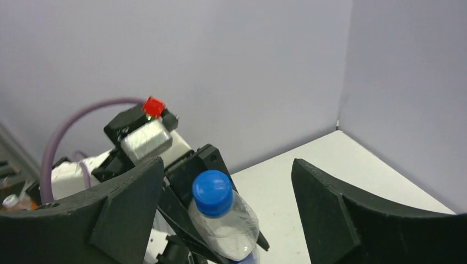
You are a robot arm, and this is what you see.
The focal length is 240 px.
A curtain is lowered over the photo from its top edge. Which of the blue cap seen at 211,188 or the red connector gets covered first? the red connector
If a banner gradually covered the image from the bottom up, which of the red connector or the blue cap seen at 211,188 would be hidden first? the blue cap
